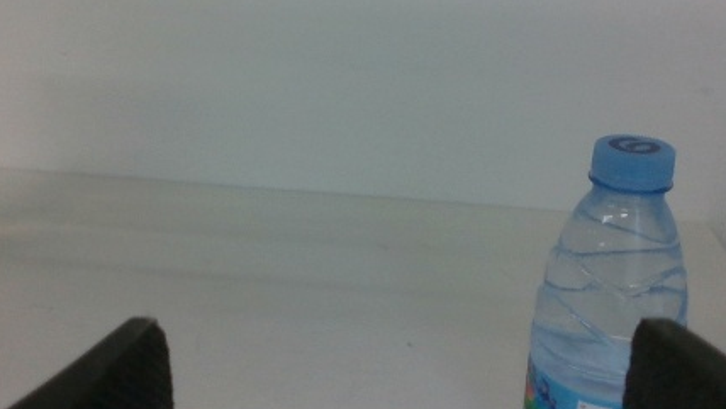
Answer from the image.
With the gripper as reference, the bottle seen at (613, 284) sits to the right.
Measured along the approach axis, the fingertips are short of the bottle seen at (613, 284) by 7 inches.
Only counting the approach direction, the blue cap seen at (631, 168) is forward of the fingertip plane by 7 inches.
Compared with the jaws, the blue cap seen at (631, 168) is off to the right.
